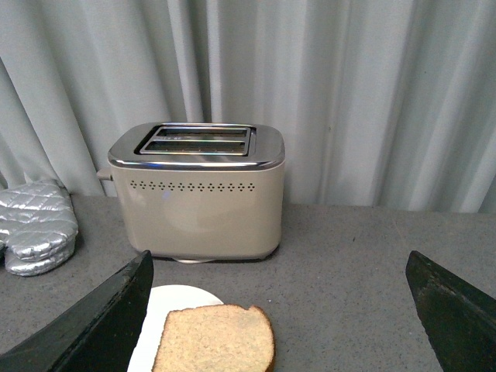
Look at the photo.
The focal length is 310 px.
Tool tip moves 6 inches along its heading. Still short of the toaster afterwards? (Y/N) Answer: Y.
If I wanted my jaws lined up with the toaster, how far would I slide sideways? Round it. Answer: Left: 3 inches.
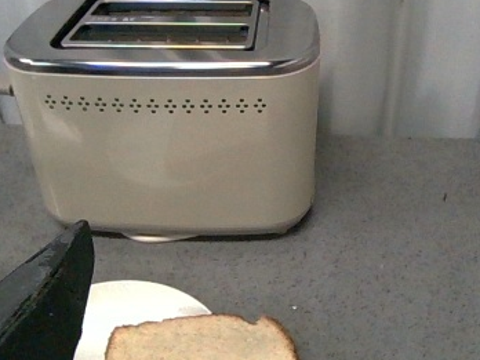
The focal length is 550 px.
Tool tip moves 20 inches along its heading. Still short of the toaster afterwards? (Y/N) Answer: N.
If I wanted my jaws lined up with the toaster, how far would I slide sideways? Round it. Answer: Left: 3 inches.
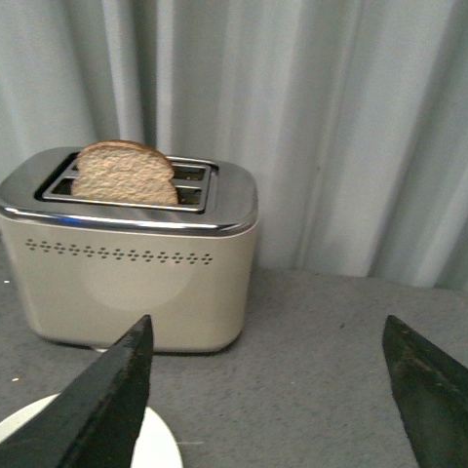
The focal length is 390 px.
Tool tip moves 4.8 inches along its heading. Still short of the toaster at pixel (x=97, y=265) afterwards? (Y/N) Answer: Y.
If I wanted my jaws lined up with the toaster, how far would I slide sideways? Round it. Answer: Left: 5 inches.
